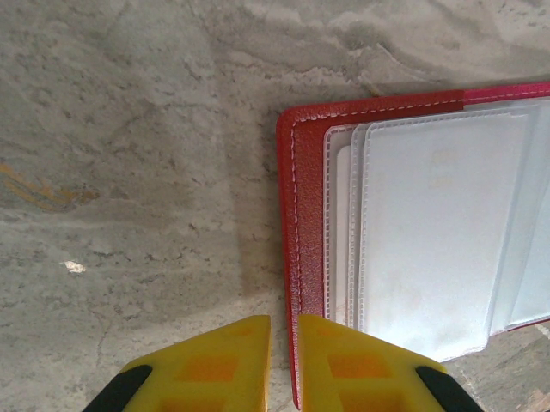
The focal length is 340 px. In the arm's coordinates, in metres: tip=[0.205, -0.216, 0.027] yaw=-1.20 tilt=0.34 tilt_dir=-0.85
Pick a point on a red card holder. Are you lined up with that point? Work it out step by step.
Red card holder: at (302, 126)
Where the gripper would land: (267, 300)
Offset right in the image ≈ 0.008 m
Offset up in the image ≈ 0.055 m
Image right, in the arm's axes = (cos(yaw), sin(yaw)) = (cos(-1.20), sin(-1.20)) = (0.362, -0.932)
Image up, in the arm's axes = (-sin(yaw), cos(yaw)) = (0.932, 0.362)
Move = offset right · image right + offset up · image up = 0.008 · (0.362, -0.932) + 0.055 · (0.932, 0.362) = (0.054, 0.012) m
Target = tip + move = (0.205, -0.216) + (0.054, 0.012) = (0.259, -0.204) m
Distance to move = √(0.054² + 0.012²) = 0.055 m
Lined up (within 0.02 m)? 0.055 ≥ 0.02, so no
